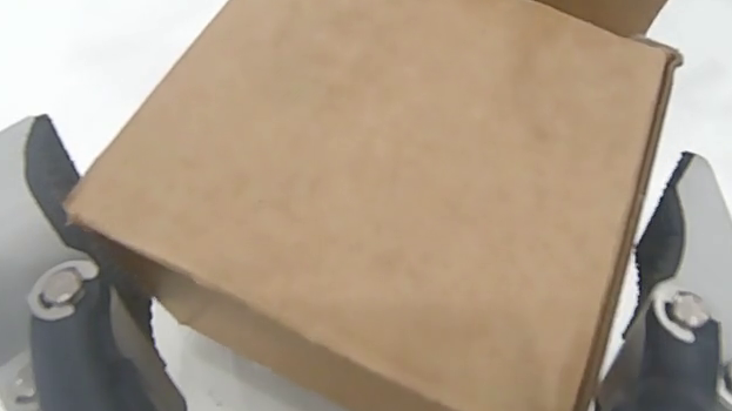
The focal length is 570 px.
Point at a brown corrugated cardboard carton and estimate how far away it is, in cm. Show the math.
Position in the image: (388, 180)
Edge pixels: (176, 65), (634, 224)
Size in pixels = √((634 - 176)² + (224 - 65)²) = 485 px
True size ≈ 8.9 cm
Depth = focal length · true size / size in pixels = 570 · 8.9 / 485 = 10.5 cm
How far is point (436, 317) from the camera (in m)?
0.084
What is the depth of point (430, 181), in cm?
9.7
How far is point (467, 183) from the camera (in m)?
0.098
